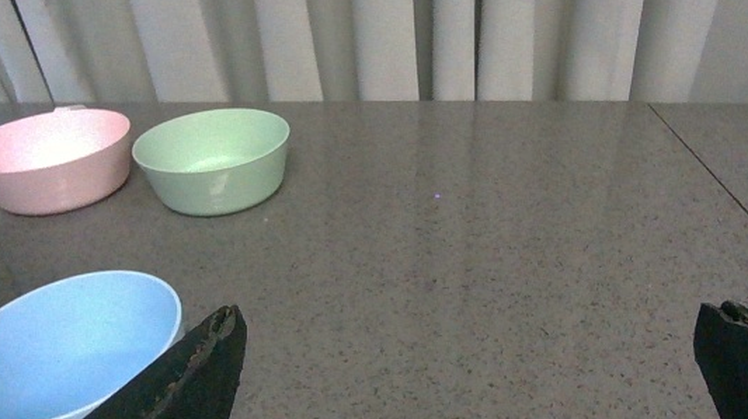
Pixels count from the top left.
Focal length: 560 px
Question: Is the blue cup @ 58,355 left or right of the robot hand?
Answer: Left.

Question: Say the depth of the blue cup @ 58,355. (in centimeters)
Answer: 23 cm.

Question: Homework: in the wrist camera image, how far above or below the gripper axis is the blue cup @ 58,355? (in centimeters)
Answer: 11 cm down.

